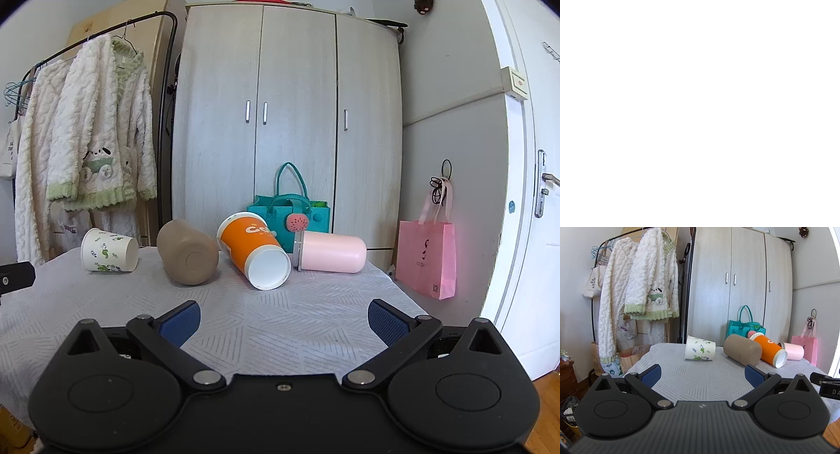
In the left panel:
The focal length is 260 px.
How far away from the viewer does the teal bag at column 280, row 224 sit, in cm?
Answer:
It's 90.2 cm away.
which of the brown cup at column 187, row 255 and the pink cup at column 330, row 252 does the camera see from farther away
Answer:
That would be the pink cup.
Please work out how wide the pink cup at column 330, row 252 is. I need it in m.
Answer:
The pink cup at column 330, row 252: about 0.059 m.
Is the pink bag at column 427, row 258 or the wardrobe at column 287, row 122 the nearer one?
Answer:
It's the pink bag.
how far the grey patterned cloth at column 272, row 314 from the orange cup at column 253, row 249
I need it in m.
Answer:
~0.089 m
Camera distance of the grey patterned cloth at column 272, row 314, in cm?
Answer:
The depth is 27.2 cm.
